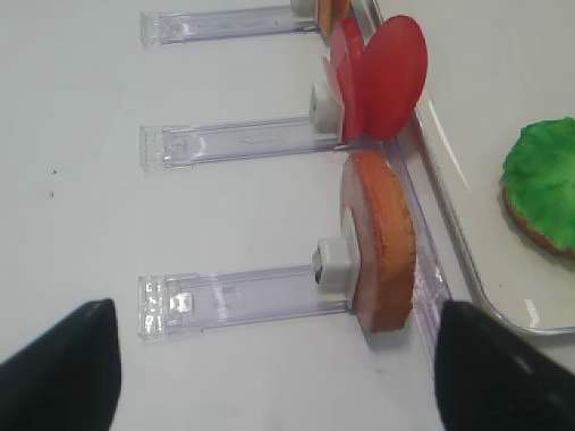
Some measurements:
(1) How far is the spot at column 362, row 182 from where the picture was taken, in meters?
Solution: 0.278 meters
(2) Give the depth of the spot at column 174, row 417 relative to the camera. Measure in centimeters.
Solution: 30.4 centimeters
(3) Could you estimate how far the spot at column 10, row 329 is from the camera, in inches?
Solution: 13.0 inches
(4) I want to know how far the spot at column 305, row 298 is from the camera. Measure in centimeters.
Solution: 34.3 centimeters
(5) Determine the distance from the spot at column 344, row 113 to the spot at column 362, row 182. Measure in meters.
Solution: 0.114 meters
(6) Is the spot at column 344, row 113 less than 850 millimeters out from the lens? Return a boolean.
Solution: true
